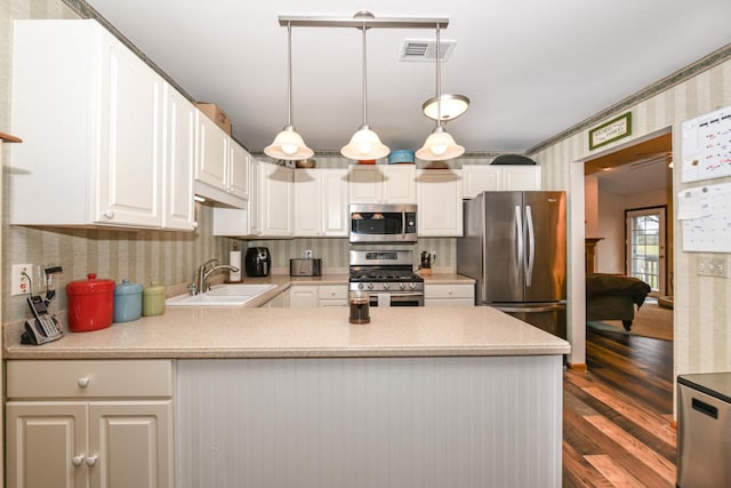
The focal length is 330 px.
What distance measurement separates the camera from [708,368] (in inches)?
80.7

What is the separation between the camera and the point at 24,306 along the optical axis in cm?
133

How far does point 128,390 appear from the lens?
123 centimetres

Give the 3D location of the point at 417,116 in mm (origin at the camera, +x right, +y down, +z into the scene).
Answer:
(466, -1146, 2957)

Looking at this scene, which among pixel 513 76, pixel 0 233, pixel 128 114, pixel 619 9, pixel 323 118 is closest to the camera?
pixel 0 233

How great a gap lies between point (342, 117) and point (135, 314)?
2201mm

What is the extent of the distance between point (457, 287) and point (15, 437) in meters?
3.15

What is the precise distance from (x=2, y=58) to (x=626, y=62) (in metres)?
3.17

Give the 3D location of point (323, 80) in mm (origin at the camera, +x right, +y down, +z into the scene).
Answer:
(-292, -1145, 2314)

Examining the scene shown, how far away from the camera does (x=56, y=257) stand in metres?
1.43

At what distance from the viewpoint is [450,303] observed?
134 inches

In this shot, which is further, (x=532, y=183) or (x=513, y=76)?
(x=532, y=183)

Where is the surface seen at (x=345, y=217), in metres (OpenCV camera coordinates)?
(-0.23, -0.30, 3.74)

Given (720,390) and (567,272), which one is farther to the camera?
(567,272)

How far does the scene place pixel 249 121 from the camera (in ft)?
10.1

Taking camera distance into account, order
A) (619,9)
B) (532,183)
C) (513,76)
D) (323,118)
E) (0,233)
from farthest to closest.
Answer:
(532,183)
(323,118)
(513,76)
(619,9)
(0,233)

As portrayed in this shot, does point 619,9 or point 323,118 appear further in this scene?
point 323,118

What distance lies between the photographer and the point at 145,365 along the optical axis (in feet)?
4.05

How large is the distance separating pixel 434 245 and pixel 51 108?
3.53 metres

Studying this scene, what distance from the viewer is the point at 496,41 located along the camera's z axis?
1879mm

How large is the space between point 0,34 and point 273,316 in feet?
5.03

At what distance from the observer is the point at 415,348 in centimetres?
122

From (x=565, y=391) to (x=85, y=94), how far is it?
368cm
